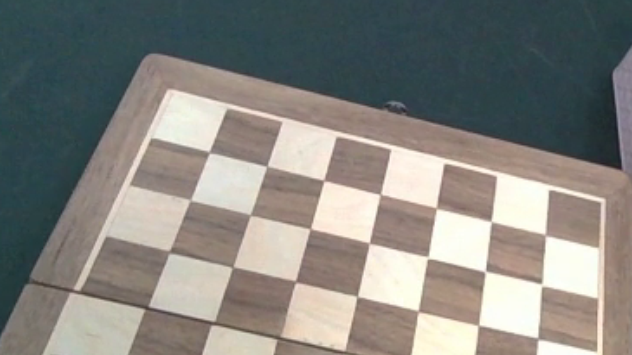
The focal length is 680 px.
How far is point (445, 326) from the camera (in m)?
0.330
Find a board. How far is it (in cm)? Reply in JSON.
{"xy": [257, 236], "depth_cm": 33.5}
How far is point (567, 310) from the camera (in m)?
0.347
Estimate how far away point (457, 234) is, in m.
0.357
